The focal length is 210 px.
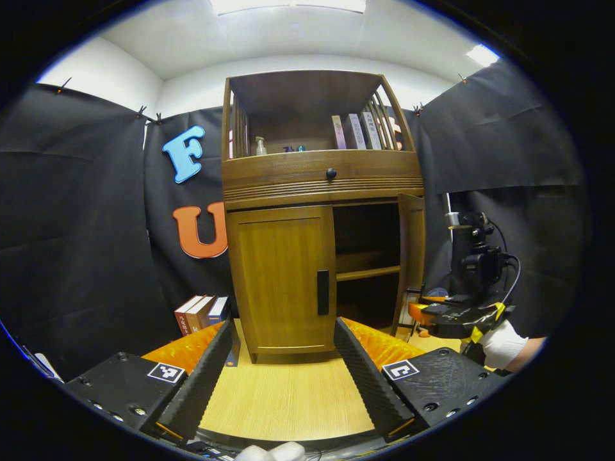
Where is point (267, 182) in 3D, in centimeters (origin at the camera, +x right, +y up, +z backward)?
(-9.8, 13.8, -49.1)

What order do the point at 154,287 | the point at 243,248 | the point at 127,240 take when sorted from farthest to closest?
the point at 154,287, the point at 127,240, the point at 243,248

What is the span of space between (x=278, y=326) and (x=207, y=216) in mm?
675

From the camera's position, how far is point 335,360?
58.0cm

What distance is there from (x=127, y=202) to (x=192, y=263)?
1.607 ft

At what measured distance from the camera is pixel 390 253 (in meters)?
0.775

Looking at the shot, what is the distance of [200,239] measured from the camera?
2.962ft

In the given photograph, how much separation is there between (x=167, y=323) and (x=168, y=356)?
3.535 feet

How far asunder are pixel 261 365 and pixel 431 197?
1.284m

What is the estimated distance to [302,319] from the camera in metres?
0.533

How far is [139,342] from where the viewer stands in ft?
1.944

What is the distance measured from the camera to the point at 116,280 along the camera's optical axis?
580 mm

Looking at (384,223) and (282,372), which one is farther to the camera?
(384,223)

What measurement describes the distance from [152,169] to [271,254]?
2.954 ft

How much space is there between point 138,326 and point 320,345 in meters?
0.857

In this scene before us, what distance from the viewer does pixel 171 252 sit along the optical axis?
872mm

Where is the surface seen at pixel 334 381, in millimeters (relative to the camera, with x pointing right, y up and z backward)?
(102, -525, -467)

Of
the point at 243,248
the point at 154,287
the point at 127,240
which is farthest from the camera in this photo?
the point at 154,287

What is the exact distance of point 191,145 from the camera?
2.817 feet

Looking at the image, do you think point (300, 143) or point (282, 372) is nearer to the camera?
point (282, 372)

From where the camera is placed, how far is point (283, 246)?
50.6 centimetres

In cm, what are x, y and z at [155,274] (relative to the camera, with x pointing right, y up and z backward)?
(-75.2, -25.5, -79.5)
